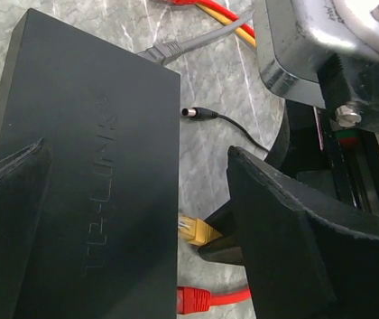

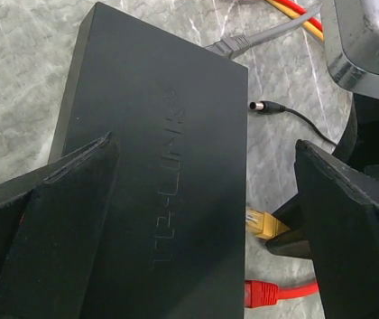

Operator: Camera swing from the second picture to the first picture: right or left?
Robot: Right.
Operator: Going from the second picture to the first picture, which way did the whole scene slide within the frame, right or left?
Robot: Left.
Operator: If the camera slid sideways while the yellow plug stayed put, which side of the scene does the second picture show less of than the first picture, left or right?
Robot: Right.
